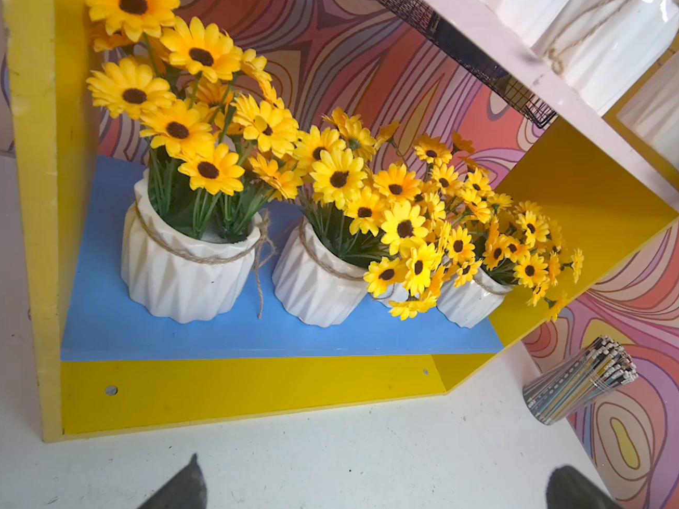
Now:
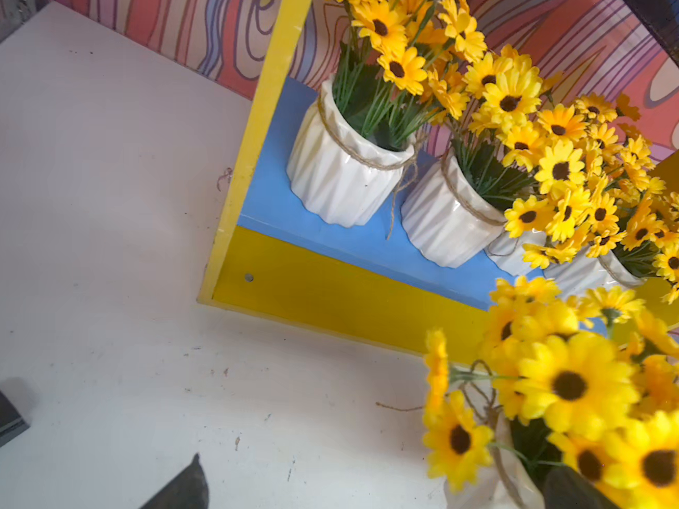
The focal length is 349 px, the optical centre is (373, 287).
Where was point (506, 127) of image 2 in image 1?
[340, 203]
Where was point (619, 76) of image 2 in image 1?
[462, 97]
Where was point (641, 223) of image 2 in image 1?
[494, 244]
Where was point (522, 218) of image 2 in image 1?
[382, 276]
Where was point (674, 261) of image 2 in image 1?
[529, 269]
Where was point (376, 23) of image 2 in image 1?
[171, 127]
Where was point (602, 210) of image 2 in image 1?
[459, 241]
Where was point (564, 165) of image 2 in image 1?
[407, 223]
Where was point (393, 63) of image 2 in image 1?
[202, 164]
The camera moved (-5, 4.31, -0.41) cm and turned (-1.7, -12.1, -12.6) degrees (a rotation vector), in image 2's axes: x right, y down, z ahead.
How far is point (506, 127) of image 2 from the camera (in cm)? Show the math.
Same point in image 1: (340, 203)
Lens distortion: small, but non-square pixels can throw off triangulation
Depth ≈ 23.2 cm
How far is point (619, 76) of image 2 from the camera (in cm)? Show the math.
Same point in image 1: (462, 97)
Lens distortion: small, but non-square pixels can throw off triangulation
Depth ≈ 57.7 cm
